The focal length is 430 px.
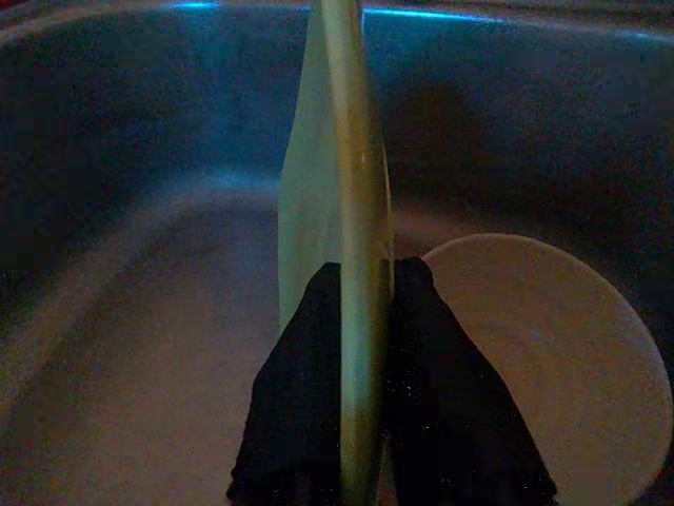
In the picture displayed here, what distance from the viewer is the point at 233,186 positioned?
1.234 feet

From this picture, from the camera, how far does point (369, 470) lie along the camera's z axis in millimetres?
62

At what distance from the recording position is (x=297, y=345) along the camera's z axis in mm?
68

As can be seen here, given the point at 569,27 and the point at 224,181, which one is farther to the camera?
the point at 224,181

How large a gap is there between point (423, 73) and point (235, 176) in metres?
0.183

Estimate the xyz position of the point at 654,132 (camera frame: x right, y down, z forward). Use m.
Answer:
(0.186, -0.068, 0.241)

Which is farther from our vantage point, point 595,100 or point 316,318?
point 595,100

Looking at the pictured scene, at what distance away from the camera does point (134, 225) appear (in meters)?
0.354

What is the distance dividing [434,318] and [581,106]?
0.249 metres

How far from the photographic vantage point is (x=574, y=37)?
242mm

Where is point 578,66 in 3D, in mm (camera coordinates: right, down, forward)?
(145, -108, 246)

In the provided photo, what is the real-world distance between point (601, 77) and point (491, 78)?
0.203 feet

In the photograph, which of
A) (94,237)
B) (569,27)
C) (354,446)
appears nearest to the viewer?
(354,446)

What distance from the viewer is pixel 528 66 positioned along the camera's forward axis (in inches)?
10.13

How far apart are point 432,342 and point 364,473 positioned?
0.022 m

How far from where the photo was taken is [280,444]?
0.183 ft

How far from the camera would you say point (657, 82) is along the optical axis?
0.231 meters
